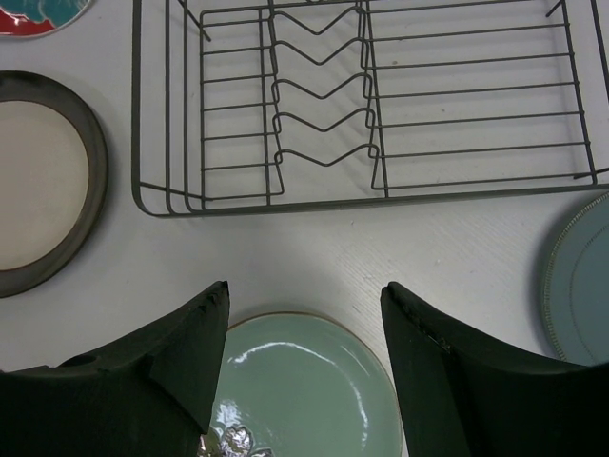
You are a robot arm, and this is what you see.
Depth reading at the grey-teal plate at column 580, row 277?
A) 13 in B) 6 in C) 28 in
A)
From this vantage point, how far off is the spot at column 299, row 157?
A) 14 in B) 24 in
A)
How far into the scene is the pale green plate at column 304, row 381, counting from the camera?
A) 21 in B) 13 in C) 34 in D) 54 in
B)
distance camera the spot at column 456, row 190
A) 14 in B) 9 in
A)
how far away is the spot at column 578, row 249 from the camera in this shot
A) 13 in B) 25 in
A)
Quick one: depth of the spot at column 1, row 347?
A) 10 in B) 14 in
B)
what's the real distance the pale green plate at column 304, row 381 to the spot at column 578, row 249
A) 64 in B) 20 in C) 11 in D) 35 in
C)
Depth reading at the spot at column 162, row 292?
A) 9 in B) 14 in C) 6 in
B)
